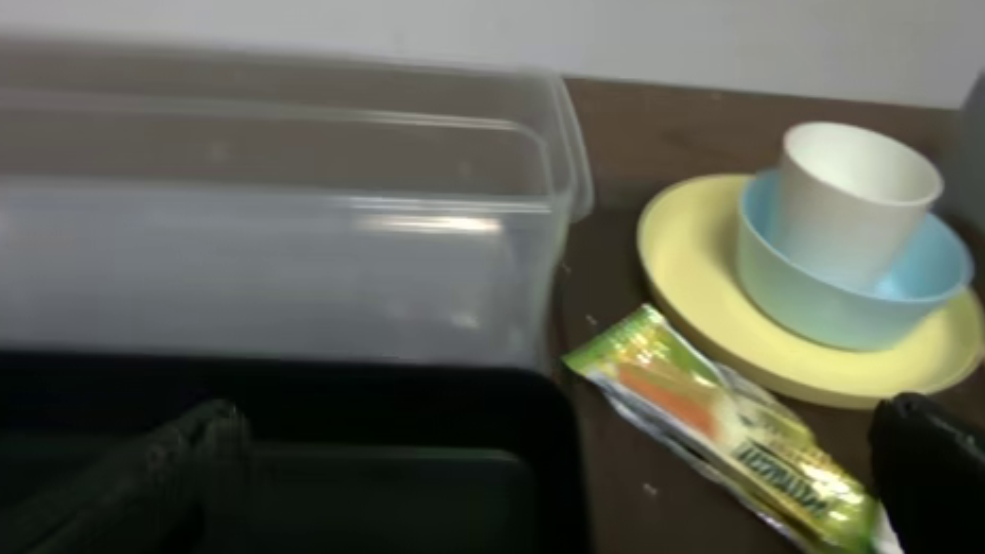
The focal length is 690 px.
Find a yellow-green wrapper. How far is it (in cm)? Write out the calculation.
Position in the image: (686, 400)
Edge pixels: (602, 333), (869, 536)
Apparent size = sqrt((869 - 602)^2 + (536 - 333)^2) = 335 px
True size: about 13.5 cm
Distance = focal length * true size / apparent size = 690 * 13.5 / 335 = 27.8 cm
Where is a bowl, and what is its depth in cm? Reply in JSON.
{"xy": [856, 319], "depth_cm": 32.9}
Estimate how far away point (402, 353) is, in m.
0.307
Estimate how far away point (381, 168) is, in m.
0.382
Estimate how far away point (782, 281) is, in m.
0.342
